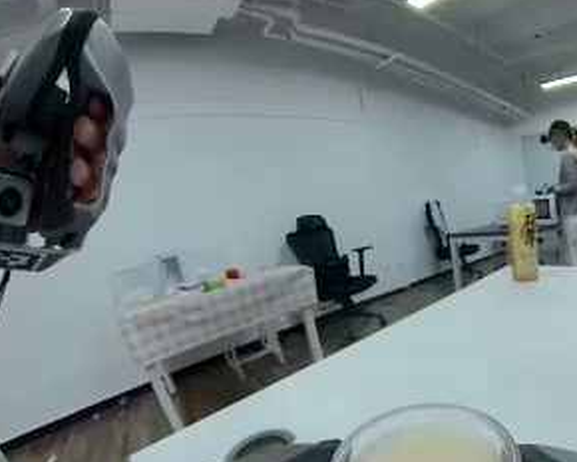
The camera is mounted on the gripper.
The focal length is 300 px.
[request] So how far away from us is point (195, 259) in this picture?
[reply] 189.9 centimeters
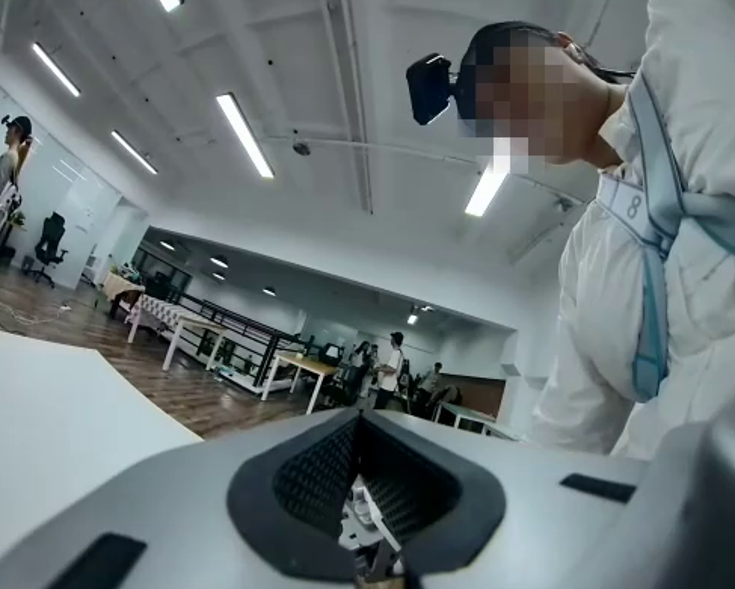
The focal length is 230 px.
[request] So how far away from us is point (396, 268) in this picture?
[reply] 330.1 centimeters
